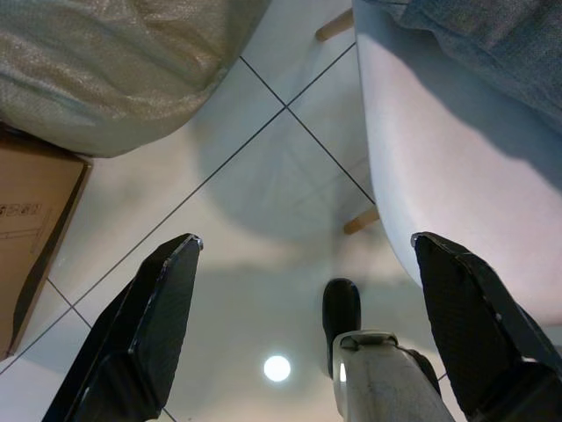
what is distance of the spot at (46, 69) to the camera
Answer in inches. 16 inches.
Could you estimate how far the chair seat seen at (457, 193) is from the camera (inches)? 11 inches.
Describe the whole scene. The camera looks down past two black gripper fingers at a shiny, pale tiled floor with dark grout lines. A white chair with wooden legs is on the right with blue denim fabric on it, while a shiny, woven-looking sack and a brown cardboard box are on the left. A black shoe and a rounded grey object are near the bottom, and a bright light reflects off the floor.
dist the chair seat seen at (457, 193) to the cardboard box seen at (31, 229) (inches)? 26 inches.
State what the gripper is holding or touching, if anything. The gripper is open and doesn't appear to be holding anything.
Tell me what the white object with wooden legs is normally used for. Sitting on
